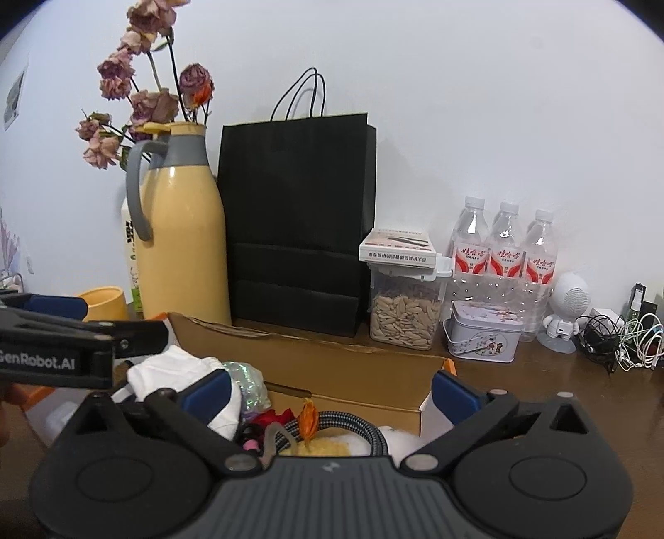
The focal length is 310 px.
the orange dried flower located at (309, 416) z distance from camera (inches) = 7.7
sensor-to-wooden tabletop located at (540, 385) distance (inches) = 13.4
the spot at pixel (389, 231) depth estimate (inches) = 19.5
farthest of the spot at pixel (345, 91) and the spot at pixel (163, 214) = spot at pixel (345, 91)
